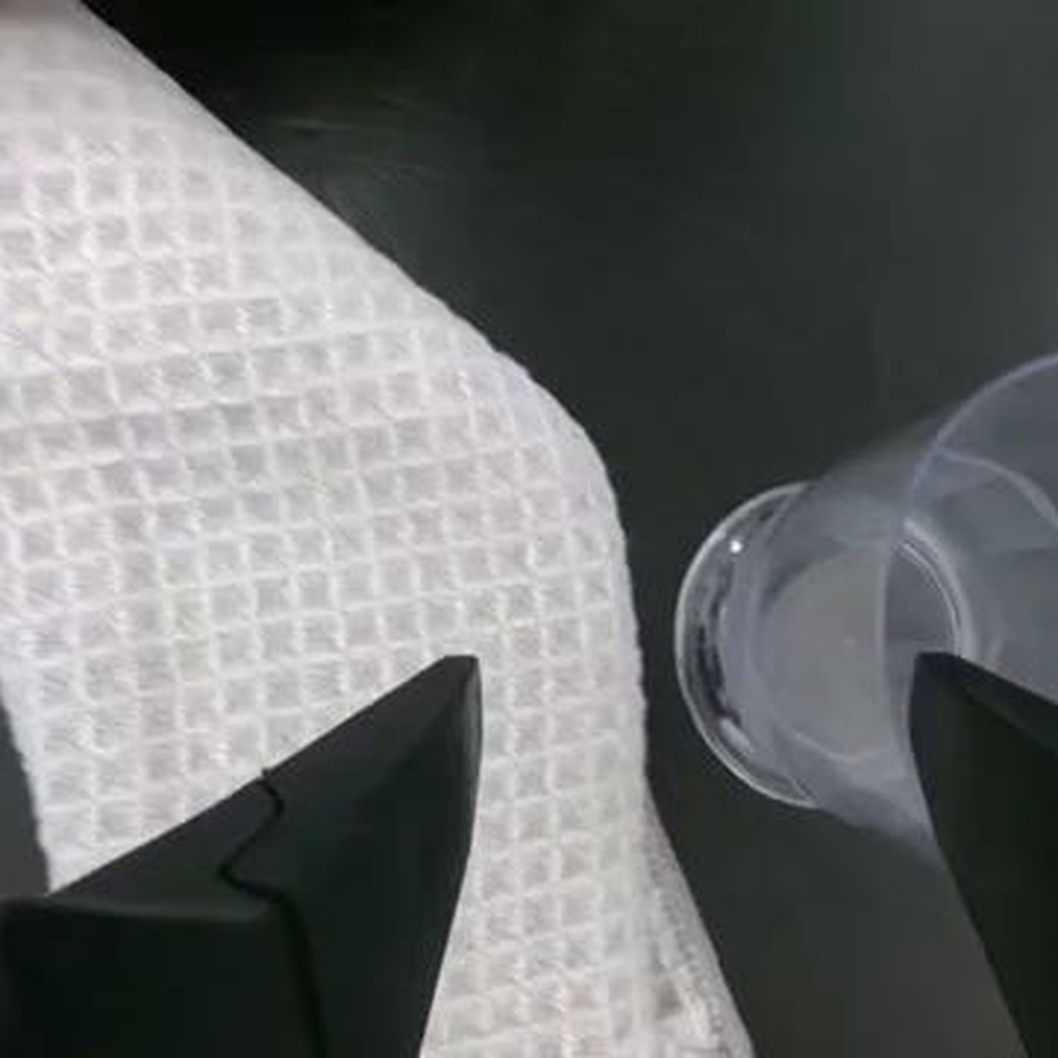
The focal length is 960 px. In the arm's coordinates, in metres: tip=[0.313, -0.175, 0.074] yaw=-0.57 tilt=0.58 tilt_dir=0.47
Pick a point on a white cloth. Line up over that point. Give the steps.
White cloth: pixel (227, 501)
Where the gripper would land: (575, 695)
Offset right in the image ≈ -0.057 m
Offset up in the image ≈ 0.031 m
Image right, in the arm's axes = (cos(yaw), sin(yaw)) = (cos(-0.57), sin(-0.57)) = (0.842, -0.540)
Image up, in the arm's axes = (-sin(yaw), cos(yaw)) = (0.540, 0.842)
Move = offset right × image right + offset up × image up = -0.057 × (0.842, -0.540) + 0.031 × (0.540, 0.842) = (-0.031, 0.057) m
Target = tip + move = (0.313, -0.175) + (-0.031, 0.057) = (0.282, -0.118) m
Distance to move = √((-0.031)² + 0.057²) = 0.065 m
Lined up to begin with (within 0.02 m)? 0.065 ≥ 0.02, so no
